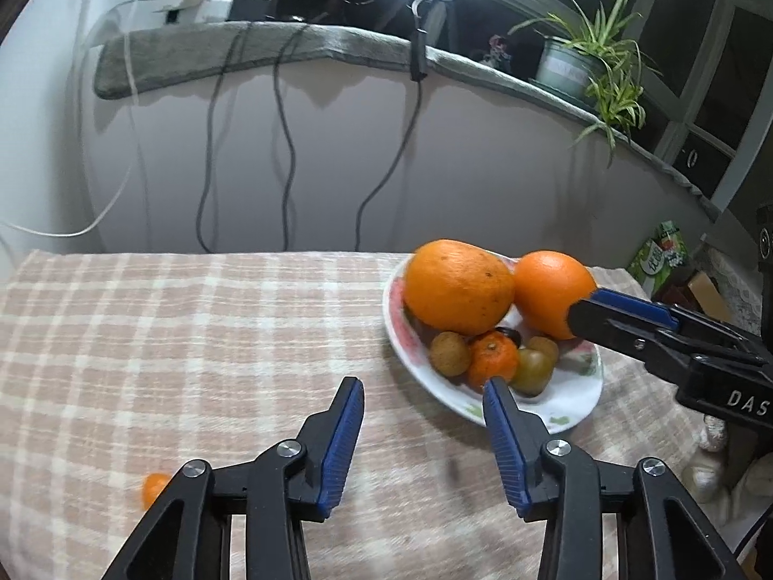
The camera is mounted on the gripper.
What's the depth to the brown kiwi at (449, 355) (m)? 0.190 m
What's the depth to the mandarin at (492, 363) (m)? 0.200 m
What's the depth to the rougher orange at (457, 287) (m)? 0.187 m
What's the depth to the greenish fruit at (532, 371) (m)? 0.211 m
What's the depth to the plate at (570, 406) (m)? 0.201 m
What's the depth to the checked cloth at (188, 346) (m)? 0.173 m
